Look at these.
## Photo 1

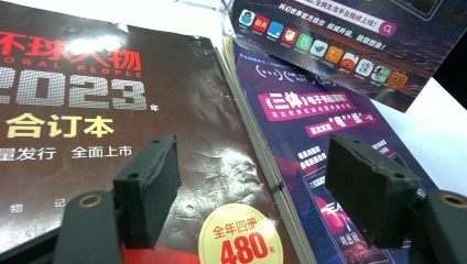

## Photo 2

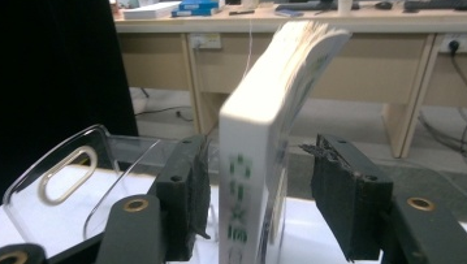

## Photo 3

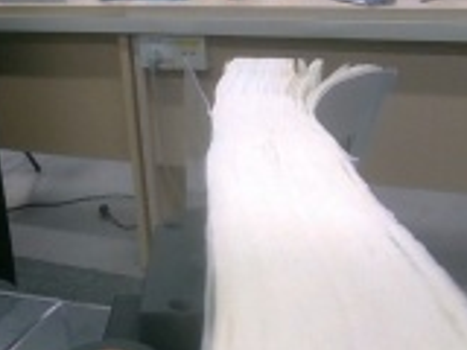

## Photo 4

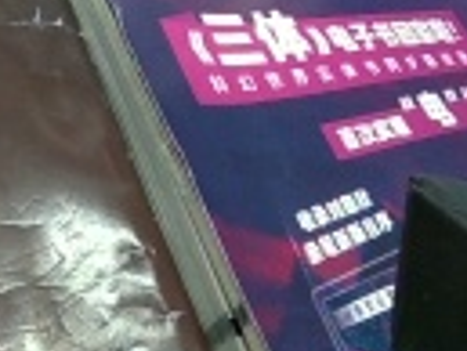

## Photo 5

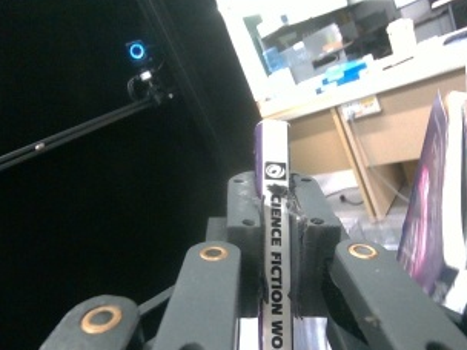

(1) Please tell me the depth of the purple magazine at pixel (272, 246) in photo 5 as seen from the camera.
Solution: approximately 8.6 centimetres
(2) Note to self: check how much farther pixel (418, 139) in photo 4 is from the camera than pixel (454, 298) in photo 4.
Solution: approximately 11.9 centimetres
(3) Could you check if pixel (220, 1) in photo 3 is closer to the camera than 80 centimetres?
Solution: no
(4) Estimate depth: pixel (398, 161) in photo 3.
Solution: approximately 149.6 centimetres
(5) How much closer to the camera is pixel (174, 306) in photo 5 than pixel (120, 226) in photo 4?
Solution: 9.1 centimetres
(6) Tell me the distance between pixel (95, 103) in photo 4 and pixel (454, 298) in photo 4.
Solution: approximately 9.3 centimetres
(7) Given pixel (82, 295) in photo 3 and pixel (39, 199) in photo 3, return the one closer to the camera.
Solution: pixel (82, 295) in photo 3
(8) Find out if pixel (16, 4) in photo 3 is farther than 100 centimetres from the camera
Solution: yes
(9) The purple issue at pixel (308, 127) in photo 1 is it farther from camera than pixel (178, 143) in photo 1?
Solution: yes
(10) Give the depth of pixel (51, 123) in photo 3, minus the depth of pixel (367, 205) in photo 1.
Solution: 165.3 centimetres
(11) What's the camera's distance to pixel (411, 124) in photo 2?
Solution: approximately 145.6 centimetres
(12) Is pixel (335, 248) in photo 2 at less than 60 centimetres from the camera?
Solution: yes
